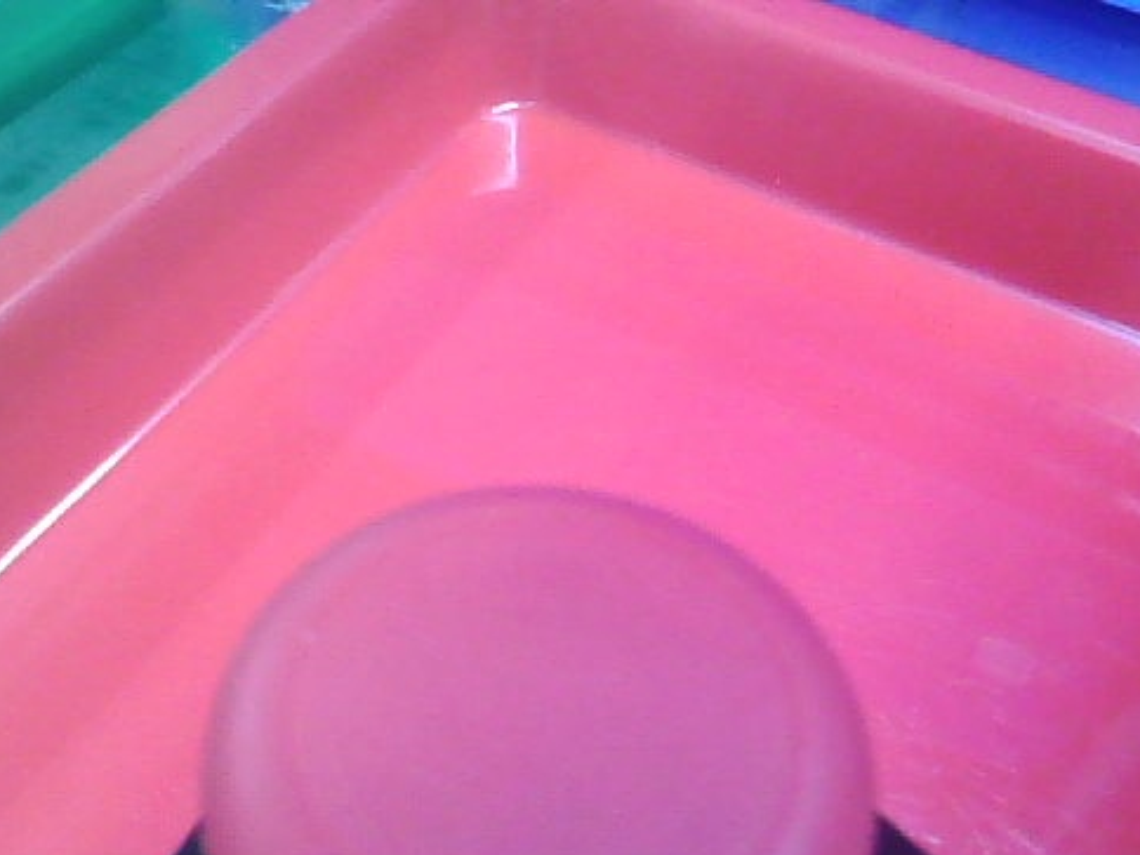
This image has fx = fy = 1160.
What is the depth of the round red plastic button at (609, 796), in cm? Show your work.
True size ~ 4.1 cm
Edges: (203, 796), (872, 796)
Size in pixels = 872 - 203 = 669 px
Distance = focal length * true size / size in pixels = 1160 * 4.1 / 669 = 7.1 cm
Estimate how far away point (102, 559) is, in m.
0.180
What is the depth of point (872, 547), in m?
0.187
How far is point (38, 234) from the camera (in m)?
0.177
